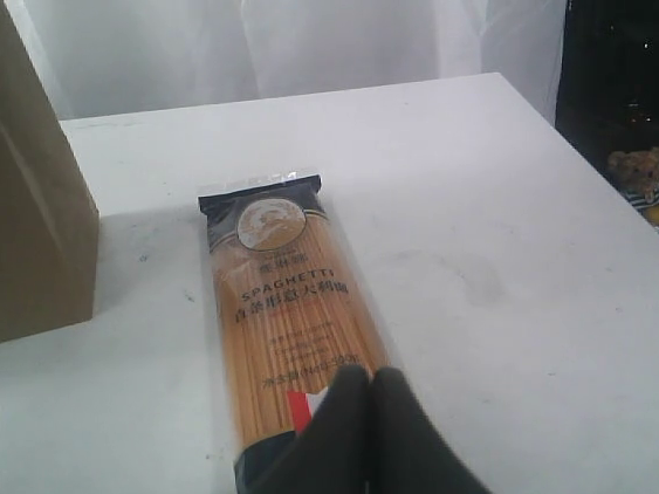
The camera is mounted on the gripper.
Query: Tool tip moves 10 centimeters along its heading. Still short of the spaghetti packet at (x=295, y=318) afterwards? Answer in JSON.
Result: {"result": true}
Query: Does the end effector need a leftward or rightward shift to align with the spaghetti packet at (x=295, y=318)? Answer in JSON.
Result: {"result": "left"}
